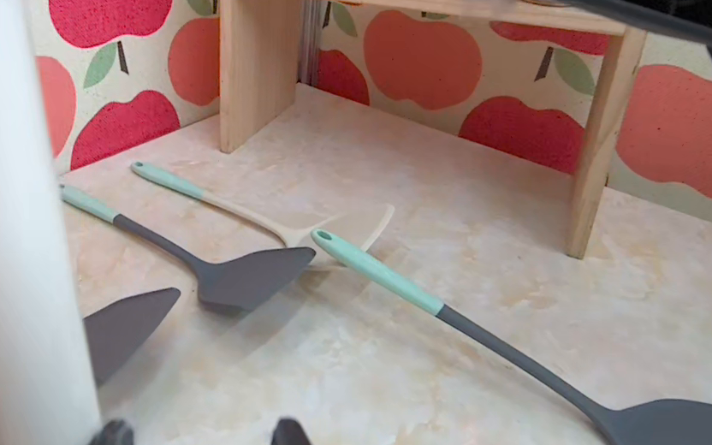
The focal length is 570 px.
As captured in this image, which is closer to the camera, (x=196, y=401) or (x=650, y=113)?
(x=196, y=401)

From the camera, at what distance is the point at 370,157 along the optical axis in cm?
73.8

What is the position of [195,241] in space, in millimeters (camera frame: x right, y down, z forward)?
(-157, 18, 548)

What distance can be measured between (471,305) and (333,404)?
16.5cm

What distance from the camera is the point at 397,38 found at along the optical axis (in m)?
0.88

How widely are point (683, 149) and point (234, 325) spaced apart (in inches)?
21.85

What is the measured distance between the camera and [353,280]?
21.23 inches

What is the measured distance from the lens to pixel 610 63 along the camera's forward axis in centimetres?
54.8

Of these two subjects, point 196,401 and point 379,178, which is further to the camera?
point 379,178

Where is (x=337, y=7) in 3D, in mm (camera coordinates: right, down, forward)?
(-31, -324, 910)

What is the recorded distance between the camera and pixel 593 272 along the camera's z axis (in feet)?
1.98

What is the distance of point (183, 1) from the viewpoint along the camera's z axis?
72.5 centimetres

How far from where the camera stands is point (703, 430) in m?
0.45

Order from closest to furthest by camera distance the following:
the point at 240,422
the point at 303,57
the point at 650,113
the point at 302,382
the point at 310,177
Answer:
the point at 240,422, the point at 302,382, the point at 310,177, the point at 650,113, the point at 303,57

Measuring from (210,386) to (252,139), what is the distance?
387 mm

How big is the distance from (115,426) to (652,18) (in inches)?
5.33

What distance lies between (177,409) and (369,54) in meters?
0.65

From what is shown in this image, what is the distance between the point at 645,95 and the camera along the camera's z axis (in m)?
0.74

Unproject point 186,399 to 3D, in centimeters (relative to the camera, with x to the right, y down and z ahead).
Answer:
(-12.0, 11.4, 40.6)

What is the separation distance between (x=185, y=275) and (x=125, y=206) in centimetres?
12.7

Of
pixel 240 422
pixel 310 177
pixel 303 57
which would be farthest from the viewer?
pixel 303 57

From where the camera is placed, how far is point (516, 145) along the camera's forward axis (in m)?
0.85
